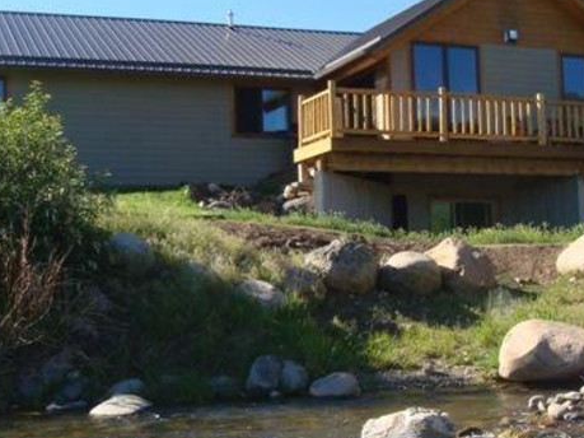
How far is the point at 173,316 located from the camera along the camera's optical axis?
13.4 metres

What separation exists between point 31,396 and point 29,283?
134 centimetres

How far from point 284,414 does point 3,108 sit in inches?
234

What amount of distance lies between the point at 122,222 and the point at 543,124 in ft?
31.4

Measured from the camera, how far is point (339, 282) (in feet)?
47.6

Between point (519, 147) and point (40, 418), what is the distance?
41.3 ft

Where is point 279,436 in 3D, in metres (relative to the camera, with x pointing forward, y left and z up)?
(9.18, 0.11, -1.94)

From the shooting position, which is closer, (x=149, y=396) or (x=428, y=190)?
(x=149, y=396)

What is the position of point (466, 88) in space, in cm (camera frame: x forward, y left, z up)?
(2257, -381, 285)

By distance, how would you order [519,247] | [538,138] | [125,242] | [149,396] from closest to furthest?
[149,396] → [125,242] → [519,247] → [538,138]

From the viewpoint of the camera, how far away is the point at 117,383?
12097 mm

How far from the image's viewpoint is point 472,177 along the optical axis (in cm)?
2285

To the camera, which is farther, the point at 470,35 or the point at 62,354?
the point at 470,35

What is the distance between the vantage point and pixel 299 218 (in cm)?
1816

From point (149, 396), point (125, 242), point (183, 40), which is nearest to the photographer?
point (149, 396)

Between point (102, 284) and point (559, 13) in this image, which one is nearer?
point (102, 284)

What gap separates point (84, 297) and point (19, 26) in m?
13.7

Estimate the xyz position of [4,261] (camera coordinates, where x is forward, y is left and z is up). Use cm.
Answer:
(1261, 347, -52)

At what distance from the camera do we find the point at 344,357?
12.8 metres

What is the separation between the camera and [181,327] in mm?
13258

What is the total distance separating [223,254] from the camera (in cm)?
1471

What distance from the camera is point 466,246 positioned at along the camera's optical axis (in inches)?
611

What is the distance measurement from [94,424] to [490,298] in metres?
6.54
